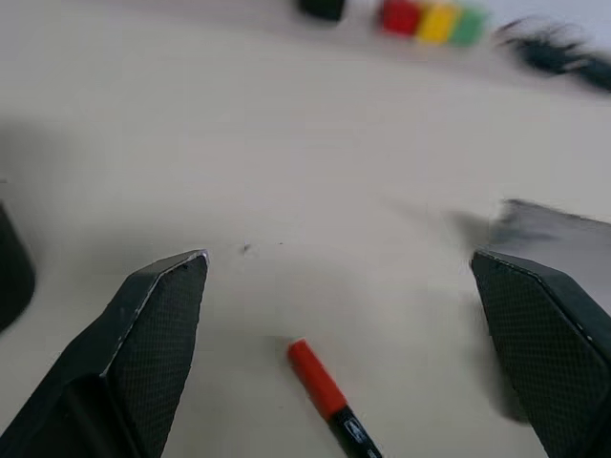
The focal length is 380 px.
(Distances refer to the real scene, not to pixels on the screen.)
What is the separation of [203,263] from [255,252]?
0.089m

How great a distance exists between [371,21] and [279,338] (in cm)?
42.9

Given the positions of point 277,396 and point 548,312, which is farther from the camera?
point 277,396

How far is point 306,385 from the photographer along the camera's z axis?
153 millimetres

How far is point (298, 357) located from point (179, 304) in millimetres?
86

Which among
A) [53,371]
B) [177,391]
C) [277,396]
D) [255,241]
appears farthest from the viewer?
[255,241]

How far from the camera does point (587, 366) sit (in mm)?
60

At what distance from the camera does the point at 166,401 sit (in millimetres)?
72

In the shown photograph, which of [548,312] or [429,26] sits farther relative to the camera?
[429,26]

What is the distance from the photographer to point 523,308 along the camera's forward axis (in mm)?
77

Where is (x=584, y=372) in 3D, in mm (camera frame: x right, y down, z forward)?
(46, 23, 61)

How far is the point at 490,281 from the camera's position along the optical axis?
0.092 m

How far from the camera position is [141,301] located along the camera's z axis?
67mm

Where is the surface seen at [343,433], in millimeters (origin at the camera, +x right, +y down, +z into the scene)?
(15, 77, 141)

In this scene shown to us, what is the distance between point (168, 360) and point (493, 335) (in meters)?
0.074

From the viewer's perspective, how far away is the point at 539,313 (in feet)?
0.236

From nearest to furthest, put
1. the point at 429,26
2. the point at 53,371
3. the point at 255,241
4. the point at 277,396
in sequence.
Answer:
the point at 53,371 → the point at 277,396 → the point at 255,241 → the point at 429,26

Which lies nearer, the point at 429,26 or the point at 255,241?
the point at 255,241

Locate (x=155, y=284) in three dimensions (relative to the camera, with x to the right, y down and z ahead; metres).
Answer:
(-0.028, 0.010, 0.071)

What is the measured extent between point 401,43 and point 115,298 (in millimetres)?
451

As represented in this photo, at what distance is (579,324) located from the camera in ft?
0.206

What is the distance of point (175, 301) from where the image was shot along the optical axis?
79 mm

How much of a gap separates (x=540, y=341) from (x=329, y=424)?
0.324 ft
